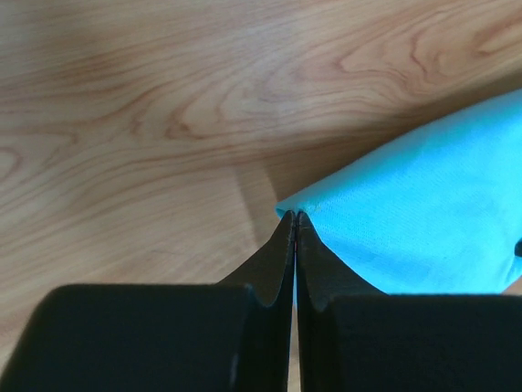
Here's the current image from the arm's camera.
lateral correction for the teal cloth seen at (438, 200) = right
